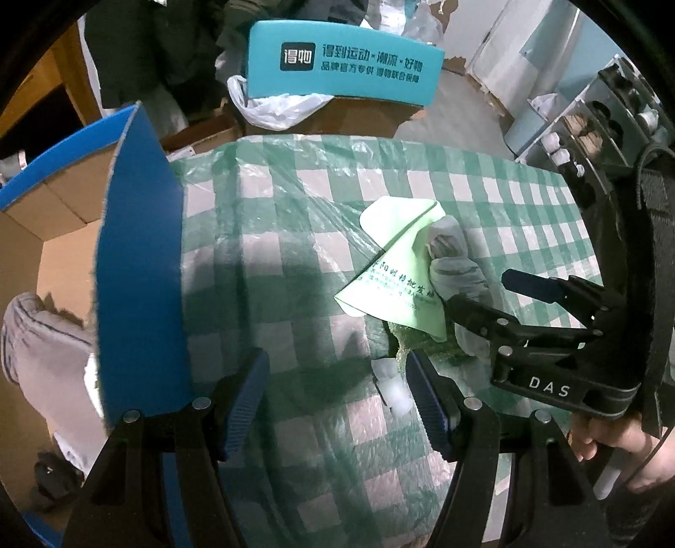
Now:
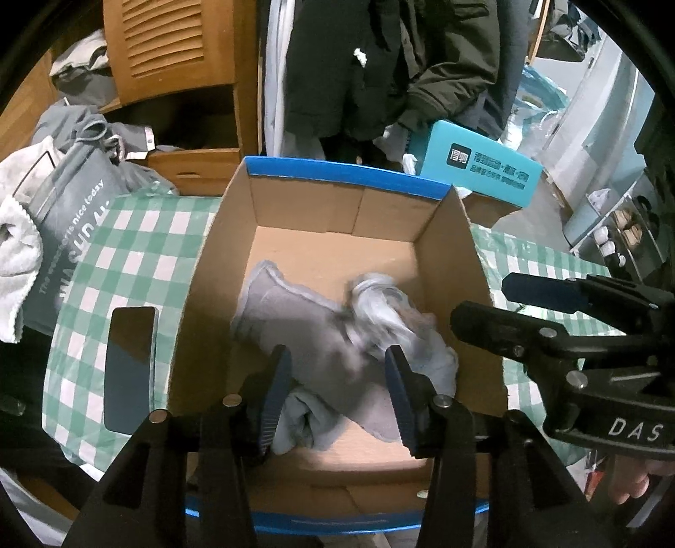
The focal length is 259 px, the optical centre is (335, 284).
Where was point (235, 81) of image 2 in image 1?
[63, 81]
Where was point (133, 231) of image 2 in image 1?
out of view
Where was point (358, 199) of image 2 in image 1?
[72, 183]
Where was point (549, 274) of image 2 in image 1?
[455, 187]
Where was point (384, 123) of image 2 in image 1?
[203, 53]
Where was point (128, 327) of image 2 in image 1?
out of view
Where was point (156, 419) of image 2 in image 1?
on the gripper
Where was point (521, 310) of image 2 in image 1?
[379, 260]
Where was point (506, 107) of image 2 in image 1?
out of view
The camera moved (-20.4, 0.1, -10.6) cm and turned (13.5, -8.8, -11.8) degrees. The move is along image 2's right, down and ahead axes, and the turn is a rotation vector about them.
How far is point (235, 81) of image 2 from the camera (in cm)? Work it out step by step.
Match in image 1: (63, 81)
Lens distortion: too large to triangulate
Depth by eye ≈ 43.0 cm
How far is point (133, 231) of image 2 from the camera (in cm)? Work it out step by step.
Match in image 1: out of view, so can't triangulate
Depth by eye ≈ 29.3 cm
